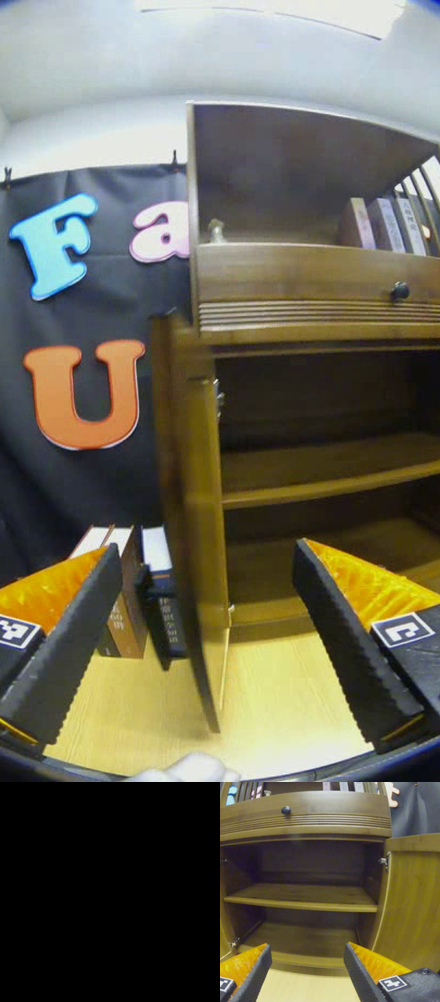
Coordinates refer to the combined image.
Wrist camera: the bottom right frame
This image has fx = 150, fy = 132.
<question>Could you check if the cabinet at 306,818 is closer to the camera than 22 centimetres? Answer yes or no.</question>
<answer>No.</answer>
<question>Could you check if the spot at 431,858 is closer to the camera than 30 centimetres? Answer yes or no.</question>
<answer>Yes.</answer>
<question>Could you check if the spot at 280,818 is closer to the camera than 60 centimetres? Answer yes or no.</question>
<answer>Yes.</answer>
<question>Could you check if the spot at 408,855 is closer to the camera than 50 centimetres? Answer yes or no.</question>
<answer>Yes.</answer>
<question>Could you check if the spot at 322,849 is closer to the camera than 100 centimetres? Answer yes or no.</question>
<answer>Yes.</answer>
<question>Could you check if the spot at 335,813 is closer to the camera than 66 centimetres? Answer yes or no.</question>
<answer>Yes.</answer>
